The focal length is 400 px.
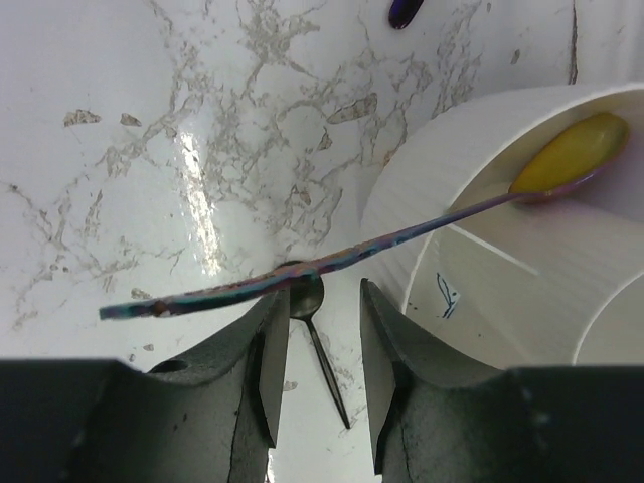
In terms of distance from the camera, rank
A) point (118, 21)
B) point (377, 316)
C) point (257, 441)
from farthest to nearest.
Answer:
point (118, 21)
point (377, 316)
point (257, 441)

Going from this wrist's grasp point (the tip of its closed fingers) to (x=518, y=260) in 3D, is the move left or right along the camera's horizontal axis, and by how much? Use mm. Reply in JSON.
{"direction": "right", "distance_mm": 69}

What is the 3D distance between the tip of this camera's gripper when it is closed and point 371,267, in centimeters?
2.2

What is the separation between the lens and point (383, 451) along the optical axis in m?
0.091

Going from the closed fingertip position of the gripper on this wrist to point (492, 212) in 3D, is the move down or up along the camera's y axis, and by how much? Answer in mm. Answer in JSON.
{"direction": "up", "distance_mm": 31}

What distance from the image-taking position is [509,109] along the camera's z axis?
0.129 meters

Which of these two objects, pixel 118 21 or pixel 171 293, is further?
pixel 171 293

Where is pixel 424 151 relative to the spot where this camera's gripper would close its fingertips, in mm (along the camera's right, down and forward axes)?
(39, -54, 4)

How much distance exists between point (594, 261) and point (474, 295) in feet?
0.184

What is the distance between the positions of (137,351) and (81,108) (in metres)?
0.131

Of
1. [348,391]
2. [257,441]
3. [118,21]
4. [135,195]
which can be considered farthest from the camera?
[348,391]

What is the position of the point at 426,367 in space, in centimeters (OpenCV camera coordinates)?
(1.9, 2.4, 7.5)

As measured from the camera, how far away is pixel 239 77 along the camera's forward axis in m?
0.183

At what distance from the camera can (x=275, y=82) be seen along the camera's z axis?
0.608 feet

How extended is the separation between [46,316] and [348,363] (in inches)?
6.74

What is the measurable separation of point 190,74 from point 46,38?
5.9cm

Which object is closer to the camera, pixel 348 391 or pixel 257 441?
pixel 257 441

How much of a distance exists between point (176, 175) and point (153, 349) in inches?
4.02

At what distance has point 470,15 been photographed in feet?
0.615

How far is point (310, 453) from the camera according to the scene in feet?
0.879

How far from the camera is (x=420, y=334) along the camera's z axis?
9.6 cm

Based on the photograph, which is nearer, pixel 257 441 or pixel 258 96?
pixel 257 441

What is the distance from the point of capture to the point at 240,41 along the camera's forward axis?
0.178 metres

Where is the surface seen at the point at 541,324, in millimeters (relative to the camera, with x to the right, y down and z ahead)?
(67, 26, 123)

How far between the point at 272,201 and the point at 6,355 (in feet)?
0.551

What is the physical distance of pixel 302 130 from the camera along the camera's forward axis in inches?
7.66

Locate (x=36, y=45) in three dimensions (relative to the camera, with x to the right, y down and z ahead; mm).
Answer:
(-124, -84, 167)
